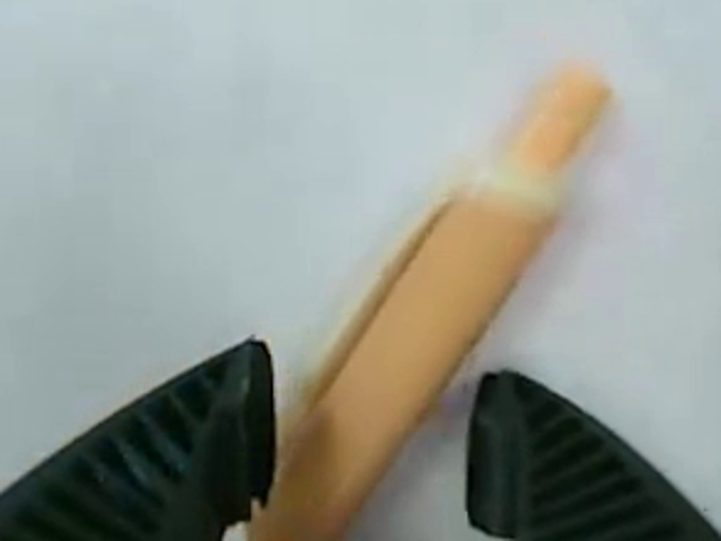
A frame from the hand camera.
Question: Can you measure pixel [114, 158] to the orange pen at [446, 274], in centimetres?
Answer: 5.0 cm

Question: Can you measure pixel [434, 210] to pixel [141, 468], in centimetres?
Answer: 5.6 cm

Question: Can you measure pixel [382, 284] to pixel [717, 293], in centimetres?
Answer: 4.3 cm

Question: Can you measure pixel [631, 404] to pixel [434, 313], in centimetres?
Answer: 2.9 cm

Question: How far does the camera sit from pixel [717, 293], in centimetres?
Answer: 14.2 cm

Question: Work out how far pixel [141, 468] is from the camera's viewpoint. (Unit: centimetres)
Answer: 10.7 cm

Question: What is the distance between the camera and the orange pen at [446, 274], in centimetres?
Answer: 14.1 cm

Question: For this image, is pixel [631, 404] less than 6.5 cm away from the camera? Return a boolean.
Answer: false

